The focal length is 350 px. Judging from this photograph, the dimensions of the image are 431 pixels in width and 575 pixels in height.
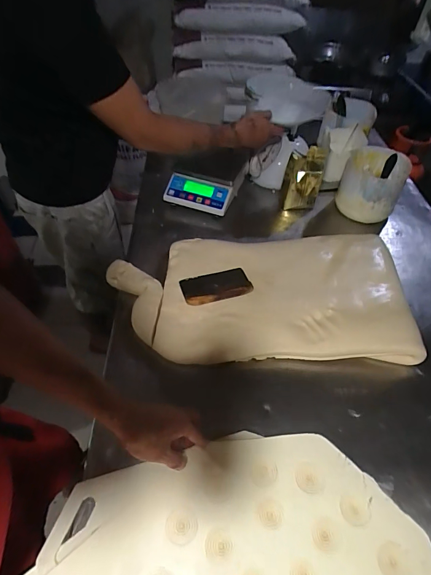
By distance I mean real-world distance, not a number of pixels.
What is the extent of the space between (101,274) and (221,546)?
805 mm

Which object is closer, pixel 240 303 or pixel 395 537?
pixel 395 537

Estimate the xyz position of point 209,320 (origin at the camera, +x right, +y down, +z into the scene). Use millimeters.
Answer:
(-13, 65, 701)

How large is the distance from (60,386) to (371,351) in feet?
1.787

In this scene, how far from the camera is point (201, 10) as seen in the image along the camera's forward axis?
2002 mm

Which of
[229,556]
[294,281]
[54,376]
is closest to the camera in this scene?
[54,376]

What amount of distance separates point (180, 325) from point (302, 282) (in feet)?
0.948

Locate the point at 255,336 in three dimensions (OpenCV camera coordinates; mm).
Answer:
(79, 97, 690)

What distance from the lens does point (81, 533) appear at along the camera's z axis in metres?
0.480

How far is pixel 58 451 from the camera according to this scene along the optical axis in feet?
2.130

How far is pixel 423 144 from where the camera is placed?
2.244m

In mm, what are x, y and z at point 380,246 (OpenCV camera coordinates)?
(402, -101, 862)

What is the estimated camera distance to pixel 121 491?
0.514 meters

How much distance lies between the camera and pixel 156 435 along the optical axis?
454 mm

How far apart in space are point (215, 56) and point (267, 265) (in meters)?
1.828

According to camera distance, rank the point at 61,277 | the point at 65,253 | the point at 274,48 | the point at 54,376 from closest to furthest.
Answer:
the point at 54,376 < the point at 65,253 < the point at 61,277 < the point at 274,48

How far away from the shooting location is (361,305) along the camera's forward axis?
29.05 inches

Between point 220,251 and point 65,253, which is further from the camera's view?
point 65,253

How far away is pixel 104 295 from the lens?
1.179m

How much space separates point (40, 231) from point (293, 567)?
3.199ft

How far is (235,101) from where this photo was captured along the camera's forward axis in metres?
2.041

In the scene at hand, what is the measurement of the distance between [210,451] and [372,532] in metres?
0.250

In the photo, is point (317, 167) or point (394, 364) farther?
point (317, 167)
